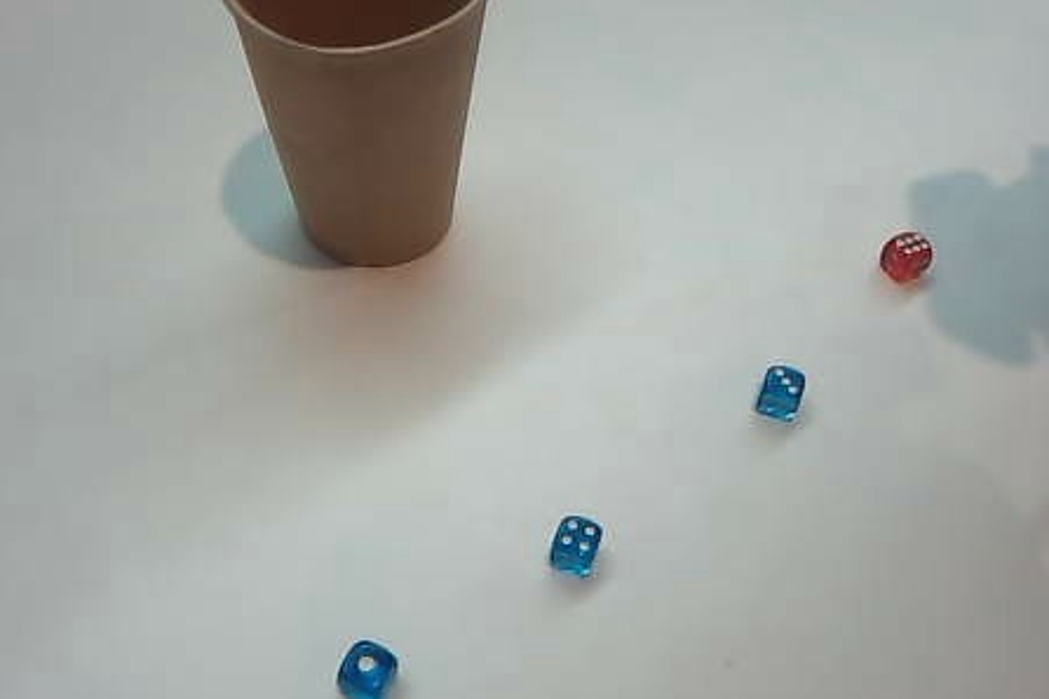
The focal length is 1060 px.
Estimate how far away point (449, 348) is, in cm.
32.9
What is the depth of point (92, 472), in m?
0.30
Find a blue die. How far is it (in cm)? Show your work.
Pixel: (362, 674)
Opposite edges: (342, 662), (393, 685)
Apparent size = √((393 − 342)² + (685 − 662)²) = 56 px
True size ≈ 1.4 cm
Distance from the camera = focal length × true size / apparent size = 1060 × 1.4 / 56 = 26.5 cm
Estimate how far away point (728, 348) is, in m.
0.34
